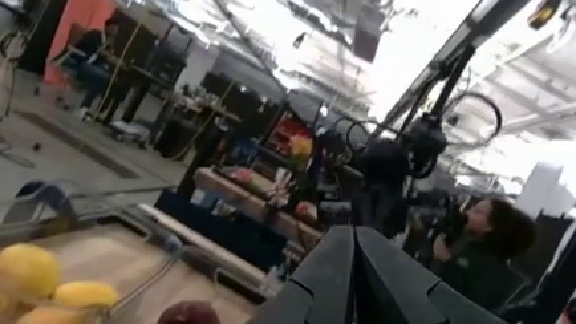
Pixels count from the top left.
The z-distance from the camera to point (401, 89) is 539 centimeters.
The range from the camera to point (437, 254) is 195 centimeters.
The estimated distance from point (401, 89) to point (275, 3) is 196 centimeters.
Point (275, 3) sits 559 centimeters from the camera.
